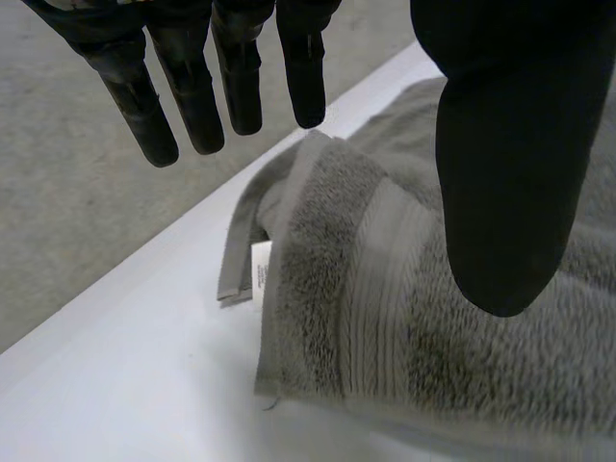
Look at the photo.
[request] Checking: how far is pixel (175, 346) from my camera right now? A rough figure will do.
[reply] About 33 cm from the camera.
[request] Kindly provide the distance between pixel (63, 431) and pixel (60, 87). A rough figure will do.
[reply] Roughly 45 cm in a straight line.
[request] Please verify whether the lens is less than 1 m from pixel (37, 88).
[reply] Yes
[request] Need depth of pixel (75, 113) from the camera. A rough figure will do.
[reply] Depth: 54 cm.
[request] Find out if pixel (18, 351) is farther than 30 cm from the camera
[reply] Yes
